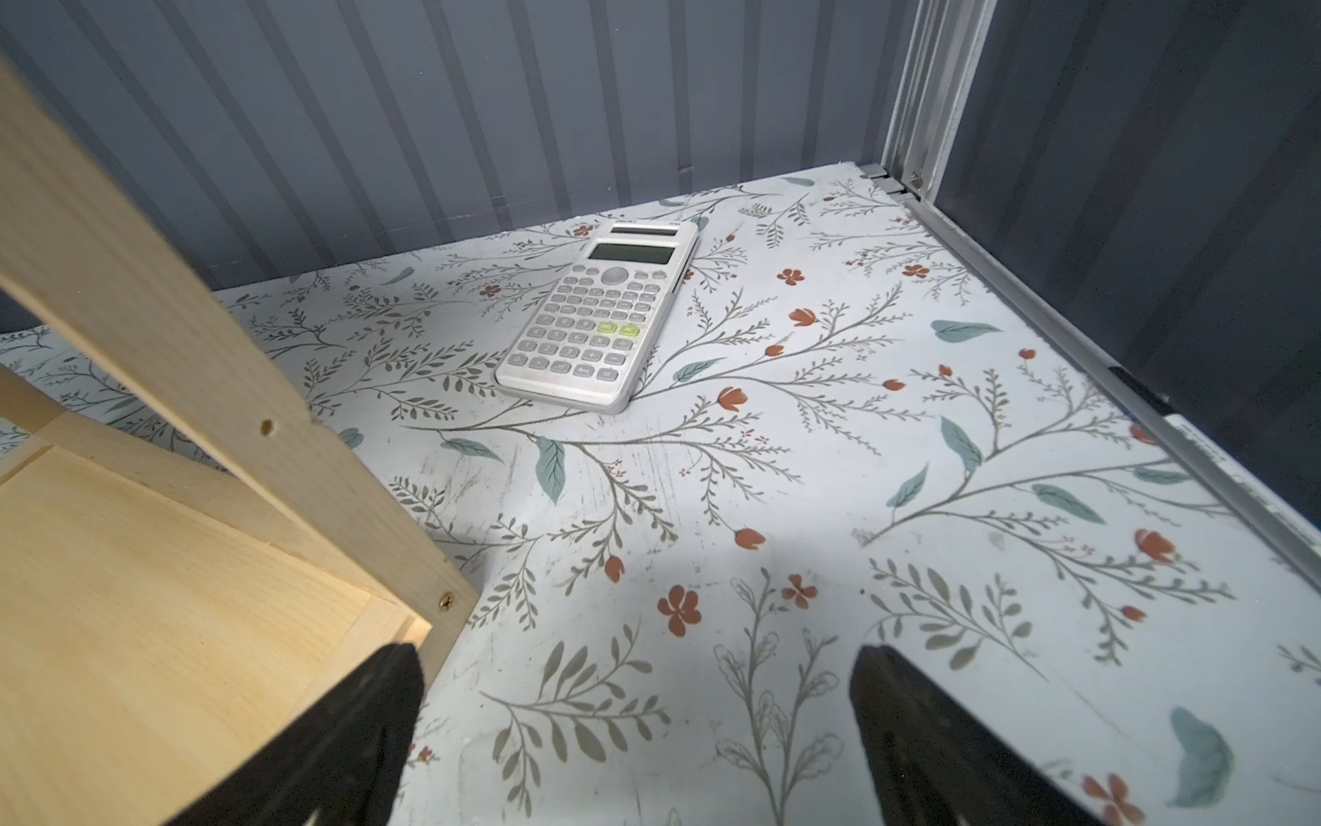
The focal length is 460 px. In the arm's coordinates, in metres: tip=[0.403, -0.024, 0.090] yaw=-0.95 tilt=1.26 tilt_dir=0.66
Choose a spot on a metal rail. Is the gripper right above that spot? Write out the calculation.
Metal rail: at (1072, 343)
Going straight down, the gripper lands at: (672, 756)
Error right in the picture ≈ 0.222 m
Error up in the picture ≈ 0.167 m
Picture right, in the arm's axes = (cos(yaw), sin(yaw)) = (cos(-0.95), sin(-0.95)) = (0.582, -0.813)
Picture up, in the arm's axes = (-sin(yaw), cos(yaw)) = (0.813, 0.582)
Move = error right · picture right + error up · picture up = 0.222 · (0.582, -0.813) + 0.167 · (0.813, 0.582) = (0.265, -0.083) m
Goal = tip + move = (0.403, -0.024) + (0.265, -0.083) = (0.668, -0.107) m
Distance to move = √(0.265² + (-0.083)²) = 0.278 m
Lined up (within 0.02 m)? 0.278 ≥ 0.02, so no
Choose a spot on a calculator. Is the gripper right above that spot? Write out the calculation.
Calculator: at (600, 315)
Going straight down, the gripper lands at: (672, 756)
Error right in the picture ≈ -0.035 m
Error up in the picture ≈ 0.208 m
Picture right, in the arm's axes = (cos(yaw), sin(yaw)) = (cos(-0.95), sin(-0.95)) = (0.582, -0.813)
Picture up, in the arm's axes = (-sin(yaw), cos(yaw)) = (0.813, 0.582)
Move = error right · picture right + error up · picture up = -0.035 · (0.582, -0.813) + 0.208 · (0.813, 0.582) = (0.149, 0.150) m
Goal = tip + move = (0.403, -0.024) + (0.149, 0.150) = (0.552, 0.126) m
Distance to move = √(0.149² + 0.150²) = 0.211 m
Lined up (within 0.02 m)? 0.211 ≥ 0.02, so no
